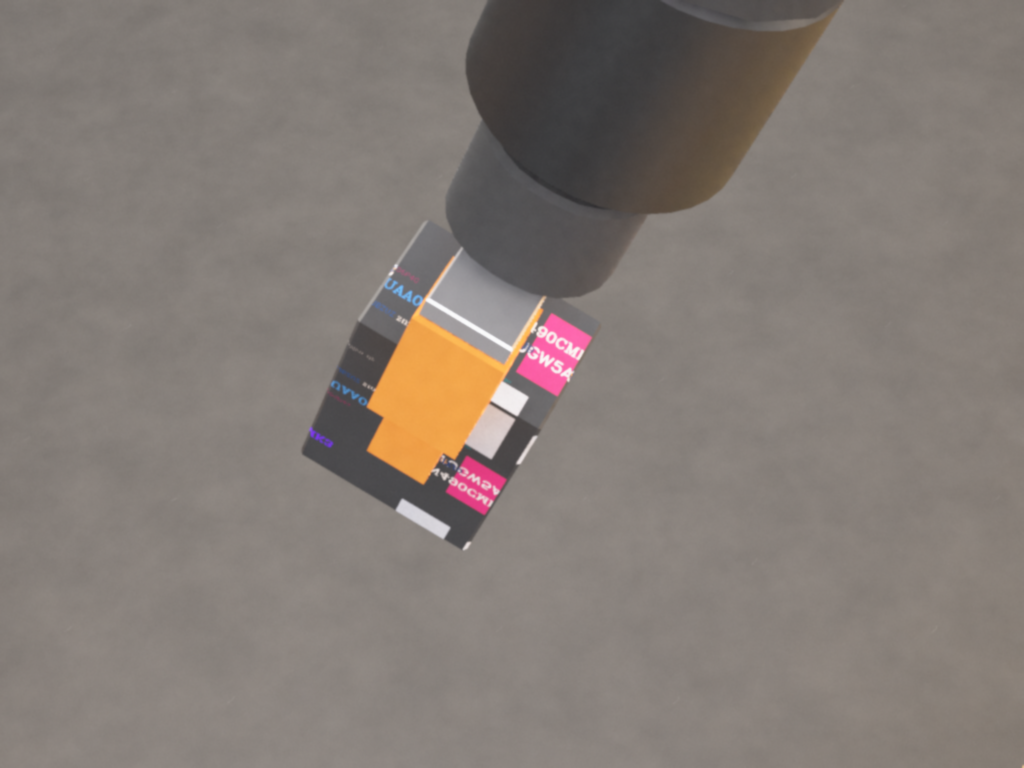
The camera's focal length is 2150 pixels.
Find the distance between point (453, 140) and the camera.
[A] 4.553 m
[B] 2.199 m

B

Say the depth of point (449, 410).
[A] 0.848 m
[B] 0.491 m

B

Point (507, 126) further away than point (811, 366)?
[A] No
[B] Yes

A

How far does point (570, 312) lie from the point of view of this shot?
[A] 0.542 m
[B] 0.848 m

A

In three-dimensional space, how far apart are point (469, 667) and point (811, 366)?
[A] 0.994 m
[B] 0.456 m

B

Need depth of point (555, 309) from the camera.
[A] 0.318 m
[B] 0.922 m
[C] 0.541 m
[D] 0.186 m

C

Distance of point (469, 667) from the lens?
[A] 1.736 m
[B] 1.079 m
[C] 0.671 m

A

